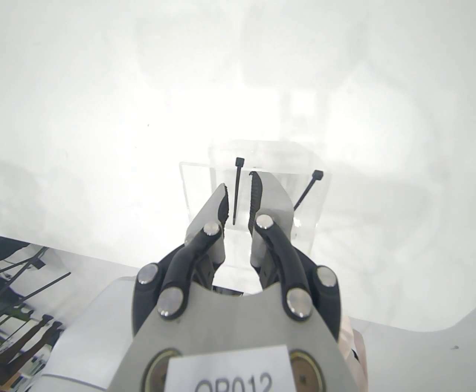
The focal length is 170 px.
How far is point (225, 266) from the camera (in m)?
0.209
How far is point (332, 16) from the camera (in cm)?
9.3
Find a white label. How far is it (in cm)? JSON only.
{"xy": [263, 369], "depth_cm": 4.4}
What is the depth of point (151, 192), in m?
0.184
